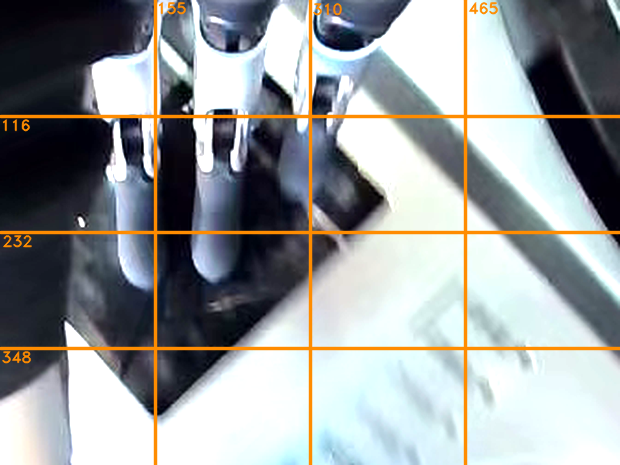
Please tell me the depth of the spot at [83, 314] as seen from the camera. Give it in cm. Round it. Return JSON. {"answer_cm": 17}
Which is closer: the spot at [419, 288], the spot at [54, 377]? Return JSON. {"answer": "spot at [54, 377]"}
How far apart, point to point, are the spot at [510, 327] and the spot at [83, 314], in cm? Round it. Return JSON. {"answer_cm": 13}
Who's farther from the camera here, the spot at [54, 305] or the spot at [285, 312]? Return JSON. {"answer": "spot at [285, 312]"}
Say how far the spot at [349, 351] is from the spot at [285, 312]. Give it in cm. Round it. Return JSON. {"answer_cm": 2}
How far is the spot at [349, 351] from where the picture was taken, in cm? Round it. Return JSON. {"answer_cm": 17}
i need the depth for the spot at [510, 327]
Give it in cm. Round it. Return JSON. {"answer_cm": 18}
